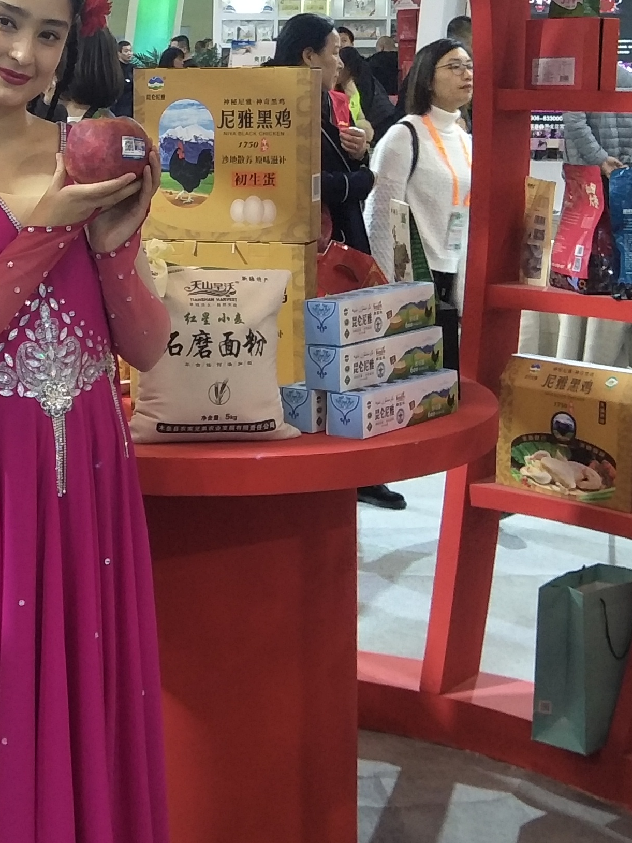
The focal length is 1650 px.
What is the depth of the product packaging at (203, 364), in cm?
255.3
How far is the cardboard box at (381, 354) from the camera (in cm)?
267.9
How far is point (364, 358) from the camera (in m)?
2.647
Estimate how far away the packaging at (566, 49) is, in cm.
361.6
